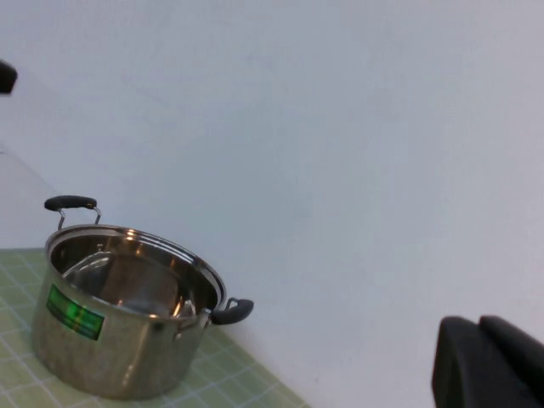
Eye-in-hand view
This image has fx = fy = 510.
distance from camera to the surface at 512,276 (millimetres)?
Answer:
The camera sees the surface at 512,276 at a depth of 558 mm.
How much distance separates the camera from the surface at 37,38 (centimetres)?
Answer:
The range from the camera to the surface at 37,38 is 93.2 cm.
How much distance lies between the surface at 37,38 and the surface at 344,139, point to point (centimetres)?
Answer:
The segment joining the surface at 37,38 and the surface at 344,139 has a length of 62.6 cm.
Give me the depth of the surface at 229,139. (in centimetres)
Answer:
The surface at 229,139 appears at a camera distance of 73.8 cm.
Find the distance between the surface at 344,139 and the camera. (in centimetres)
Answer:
Along the camera's viewing axis, the surface at 344,139 is 64.4 cm out.
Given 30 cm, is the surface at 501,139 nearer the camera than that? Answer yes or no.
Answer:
no
